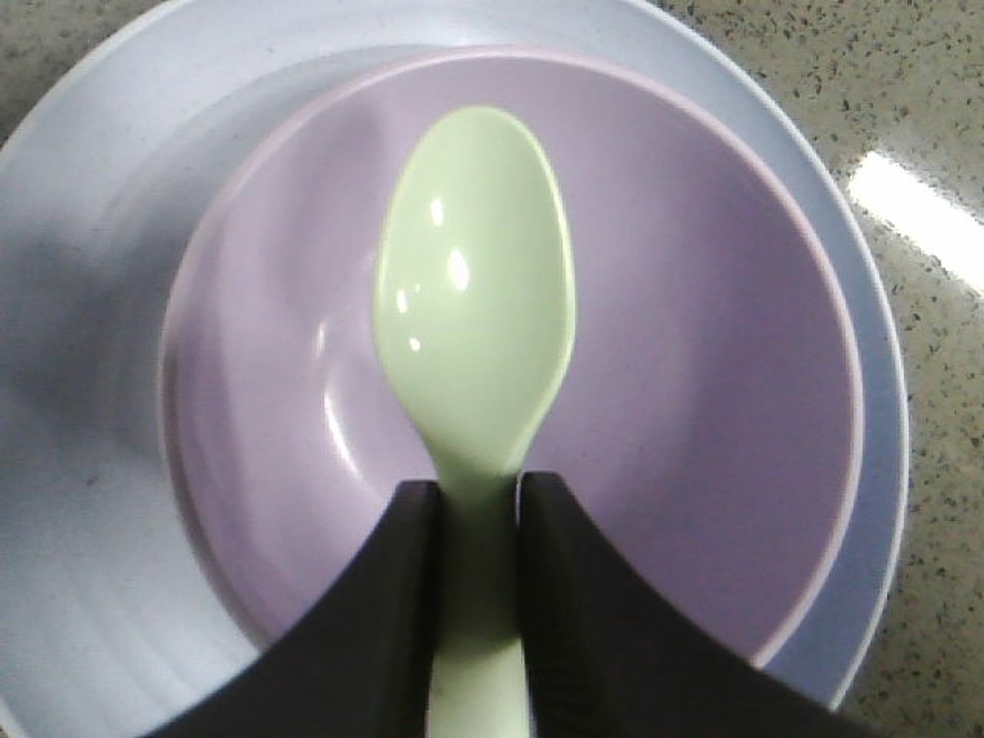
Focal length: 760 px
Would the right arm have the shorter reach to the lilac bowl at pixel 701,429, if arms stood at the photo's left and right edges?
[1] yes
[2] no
1
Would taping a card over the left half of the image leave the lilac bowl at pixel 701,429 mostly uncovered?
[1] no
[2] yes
2
